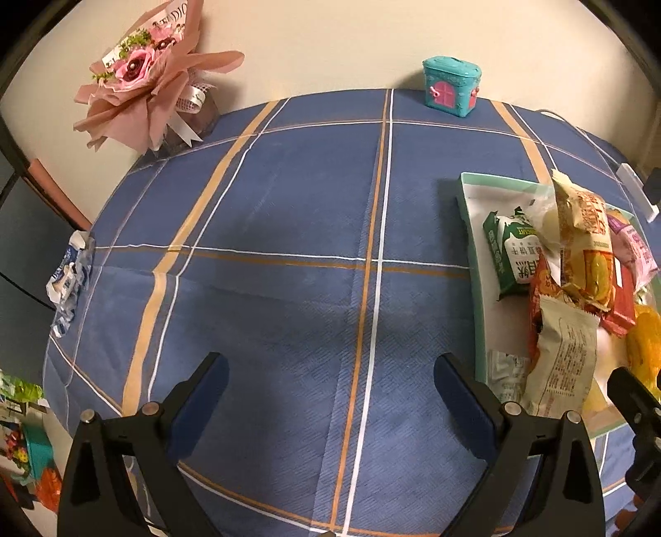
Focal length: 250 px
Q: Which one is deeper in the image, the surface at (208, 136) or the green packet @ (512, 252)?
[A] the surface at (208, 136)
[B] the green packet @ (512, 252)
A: [A]
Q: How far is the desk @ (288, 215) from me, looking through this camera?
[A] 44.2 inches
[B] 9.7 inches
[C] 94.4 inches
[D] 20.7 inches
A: [B]
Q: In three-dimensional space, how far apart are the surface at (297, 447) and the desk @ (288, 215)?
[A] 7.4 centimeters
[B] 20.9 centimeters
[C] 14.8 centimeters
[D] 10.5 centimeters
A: [B]
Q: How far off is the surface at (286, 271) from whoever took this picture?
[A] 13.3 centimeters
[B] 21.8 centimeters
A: [B]
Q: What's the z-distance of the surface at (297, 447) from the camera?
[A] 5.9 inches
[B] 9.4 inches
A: [A]
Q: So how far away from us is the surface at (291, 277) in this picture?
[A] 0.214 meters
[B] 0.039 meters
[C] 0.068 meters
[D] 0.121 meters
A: [A]
